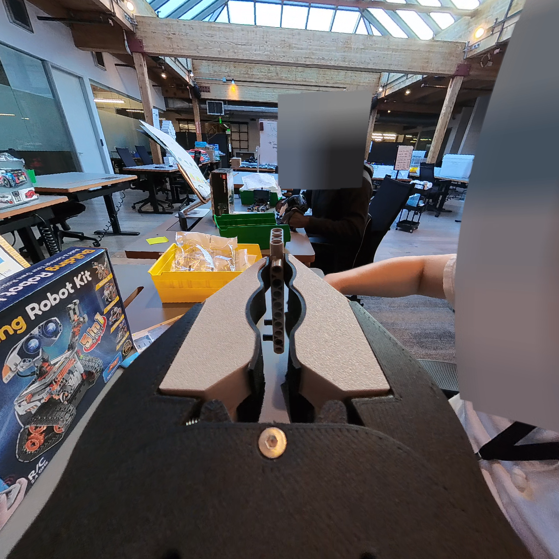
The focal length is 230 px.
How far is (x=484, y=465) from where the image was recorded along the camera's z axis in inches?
12.14

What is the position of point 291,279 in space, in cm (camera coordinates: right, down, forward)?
(0.6, 0.0, 11.0)

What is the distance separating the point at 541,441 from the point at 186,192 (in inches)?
215.53

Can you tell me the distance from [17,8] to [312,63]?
16.550 feet

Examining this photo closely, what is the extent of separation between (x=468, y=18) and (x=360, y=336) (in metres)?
7.914

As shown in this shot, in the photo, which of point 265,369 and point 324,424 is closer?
point 324,424

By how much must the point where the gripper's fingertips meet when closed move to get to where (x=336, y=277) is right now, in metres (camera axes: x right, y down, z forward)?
(0.127, 0.010, 0.367)

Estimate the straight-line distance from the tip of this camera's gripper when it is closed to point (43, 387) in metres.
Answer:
0.362

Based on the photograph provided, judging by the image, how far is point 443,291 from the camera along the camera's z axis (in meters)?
0.465

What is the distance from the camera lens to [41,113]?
4.267 m

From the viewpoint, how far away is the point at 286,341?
0.535 metres

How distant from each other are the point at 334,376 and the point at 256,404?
38.2 cm

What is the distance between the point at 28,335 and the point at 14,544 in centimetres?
21.9

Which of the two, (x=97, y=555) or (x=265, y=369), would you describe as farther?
(x=265, y=369)

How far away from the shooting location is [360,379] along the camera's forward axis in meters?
0.067

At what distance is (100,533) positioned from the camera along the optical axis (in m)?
0.039

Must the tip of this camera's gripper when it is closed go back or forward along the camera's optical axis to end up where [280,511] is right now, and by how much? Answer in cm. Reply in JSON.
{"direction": "back", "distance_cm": 11.2}

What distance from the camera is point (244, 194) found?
1702 mm

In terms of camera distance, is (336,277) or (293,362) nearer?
(293,362)

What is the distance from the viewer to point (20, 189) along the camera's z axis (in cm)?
161.3

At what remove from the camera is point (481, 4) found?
448.9cm

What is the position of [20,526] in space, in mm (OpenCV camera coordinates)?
(-289, 276, 262)

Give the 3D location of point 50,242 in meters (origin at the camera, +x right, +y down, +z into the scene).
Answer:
(-1.737, -0.282, 1.781)

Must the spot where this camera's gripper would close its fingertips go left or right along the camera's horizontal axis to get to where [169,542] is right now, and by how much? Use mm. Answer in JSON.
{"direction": "left", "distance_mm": 18}

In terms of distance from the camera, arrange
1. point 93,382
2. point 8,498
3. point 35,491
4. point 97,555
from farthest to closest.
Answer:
point 93,382
point 35,491
point 8,498
point 97,555

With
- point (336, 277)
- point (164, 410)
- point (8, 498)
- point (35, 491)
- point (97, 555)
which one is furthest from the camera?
point (336, 277)

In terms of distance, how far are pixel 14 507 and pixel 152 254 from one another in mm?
761
